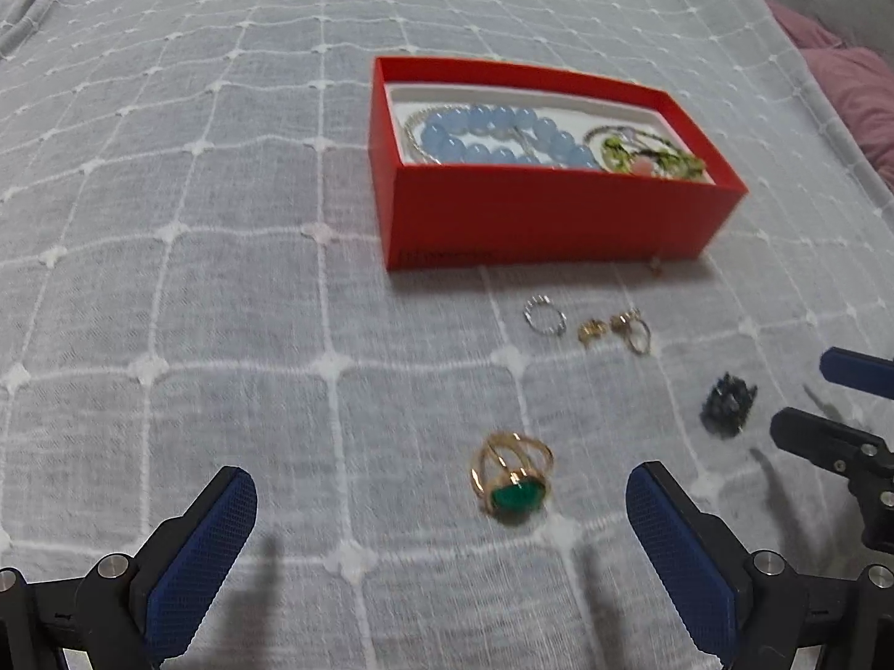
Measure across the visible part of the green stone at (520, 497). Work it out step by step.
Real span: about 1.7 cm
Edges: (494, 507), (546, 488)
Span in the image = sqrt((546 - 494)^2 + (507 - 488)^2) = 55 px
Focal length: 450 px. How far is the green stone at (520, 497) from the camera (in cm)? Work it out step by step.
Depth = focal length * real span / span in the image = 450 * 1.7 / 55 = 13.9 cm
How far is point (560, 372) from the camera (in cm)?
17.2
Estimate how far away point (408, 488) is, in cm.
13.7
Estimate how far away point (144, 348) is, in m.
0.142
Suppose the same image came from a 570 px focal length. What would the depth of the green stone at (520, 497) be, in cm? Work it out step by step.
Depth = focal length * real span / span in the image = 570 * 1.7 / 55 = 17.6 cm
